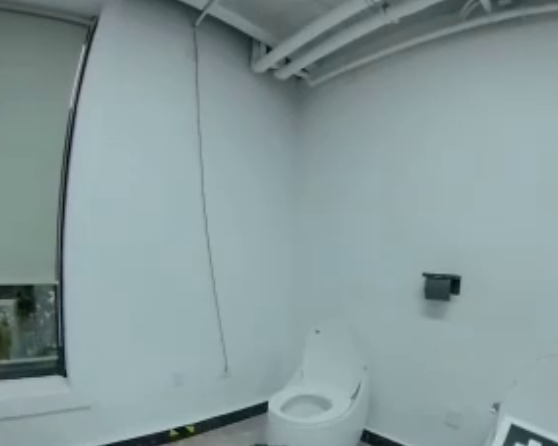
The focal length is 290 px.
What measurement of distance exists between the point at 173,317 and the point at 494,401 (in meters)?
1.768

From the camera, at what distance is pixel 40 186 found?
124.7 centimetres

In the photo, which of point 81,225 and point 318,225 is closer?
point 81,225

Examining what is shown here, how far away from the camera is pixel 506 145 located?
1347mm

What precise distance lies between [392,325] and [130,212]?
1584 mm

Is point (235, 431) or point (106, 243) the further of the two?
point (235, 431)

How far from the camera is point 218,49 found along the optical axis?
6.495ft

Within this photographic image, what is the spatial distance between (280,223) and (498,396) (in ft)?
5.587

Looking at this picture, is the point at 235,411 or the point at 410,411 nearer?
the point at 410,411

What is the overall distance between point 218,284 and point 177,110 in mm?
1072

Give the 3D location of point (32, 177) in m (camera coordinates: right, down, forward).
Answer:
(-1.191, -0.296, 1.228)

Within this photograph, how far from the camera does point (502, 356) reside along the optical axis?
1.156 m

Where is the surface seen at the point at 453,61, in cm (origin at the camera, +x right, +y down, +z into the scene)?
(99.5, -98.4, 159.7)

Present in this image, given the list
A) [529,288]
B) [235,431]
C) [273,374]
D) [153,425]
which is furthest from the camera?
[273,374]

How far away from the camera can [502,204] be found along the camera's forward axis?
1.319m

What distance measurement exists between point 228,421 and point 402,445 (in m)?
1.126

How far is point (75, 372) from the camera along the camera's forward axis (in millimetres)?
1118

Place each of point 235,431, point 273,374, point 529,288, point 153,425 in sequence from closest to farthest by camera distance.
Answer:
point 529,288
point 153,425
point 235,431
point 273,374

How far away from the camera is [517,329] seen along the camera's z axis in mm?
1143

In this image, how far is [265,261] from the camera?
6.621 ft

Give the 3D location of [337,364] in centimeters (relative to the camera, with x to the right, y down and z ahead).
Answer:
(32.6, 74.2, 143.7)

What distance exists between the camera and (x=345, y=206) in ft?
6.499

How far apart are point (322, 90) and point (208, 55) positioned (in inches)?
33.71
